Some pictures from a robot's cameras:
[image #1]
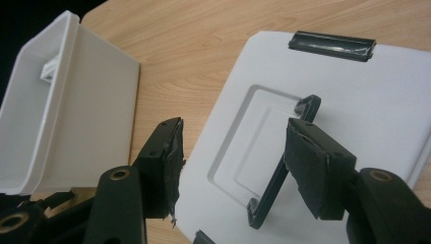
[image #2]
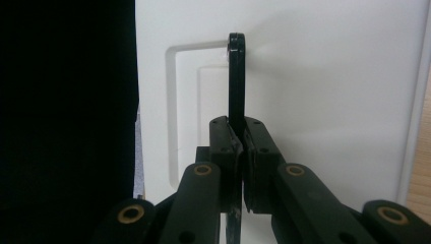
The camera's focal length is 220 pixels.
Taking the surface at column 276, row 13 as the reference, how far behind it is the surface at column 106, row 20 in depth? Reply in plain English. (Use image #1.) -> The depth gap between the surface at column 276, row 13 and the farther surface at column 106, row 20 is 248 millimeters.
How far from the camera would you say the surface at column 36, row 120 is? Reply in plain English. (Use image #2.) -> The surface at column 36, row 120 lies at roughly 877 millimeters from the camera.
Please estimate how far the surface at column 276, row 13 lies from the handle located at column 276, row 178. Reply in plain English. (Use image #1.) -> In the real scene, the surface at column 276, row 13 and the handle located at column 276, row 178 are separated by 209 millimeters, point to point.
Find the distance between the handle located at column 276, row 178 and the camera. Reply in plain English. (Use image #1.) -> The photo places the handle located at column 276, row 178 at a depth of 154 millimeters.
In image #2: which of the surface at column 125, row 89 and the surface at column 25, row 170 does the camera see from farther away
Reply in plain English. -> Out of the surface at column 125, row 89 and the surface at column 25, row 170, the one further from the camera is the surface at column 125, row 89.
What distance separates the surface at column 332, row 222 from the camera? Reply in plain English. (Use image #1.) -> The surface at column 332, row 222 is at a depth of 162 millimeters.
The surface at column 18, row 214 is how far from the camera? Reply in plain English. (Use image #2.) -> The range from the camera to the surface at column 18, row 214 is 848 millimeters.
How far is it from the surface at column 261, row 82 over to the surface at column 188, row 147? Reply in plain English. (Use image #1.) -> Measured in 3D, the distance from the surface at column 261, row 82 to the surface at column 188, row 147 is 128 millimeters.
